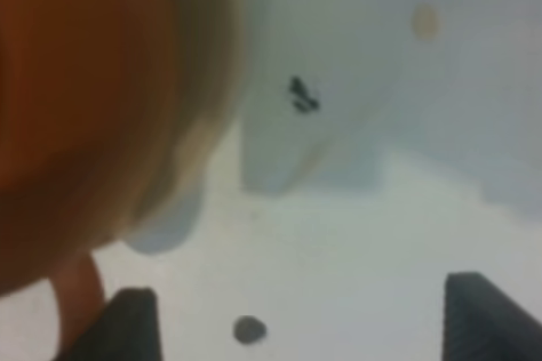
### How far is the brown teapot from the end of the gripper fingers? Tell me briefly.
Distance from the fingertips to the brown teapot: 2.2 inches.

